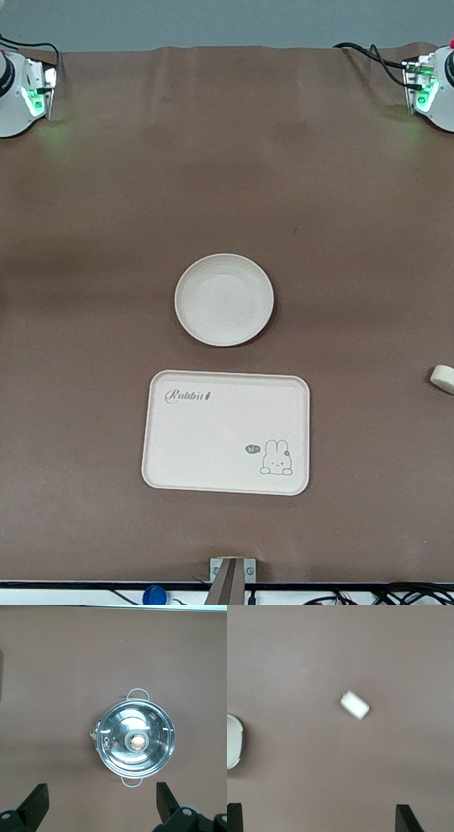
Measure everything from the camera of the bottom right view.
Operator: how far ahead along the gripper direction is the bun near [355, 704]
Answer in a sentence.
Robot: The remaining forward travel before the fingers are even with the bun near [355, 704] is 42.7 cm.
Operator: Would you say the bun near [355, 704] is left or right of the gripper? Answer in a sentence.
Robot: To grasp the bun near [355, 704], the jaws have to slide right.
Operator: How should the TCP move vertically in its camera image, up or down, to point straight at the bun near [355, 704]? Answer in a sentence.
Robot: Going by the hand-eye camera, the hand must shift toward the bun near [355, 704] up.
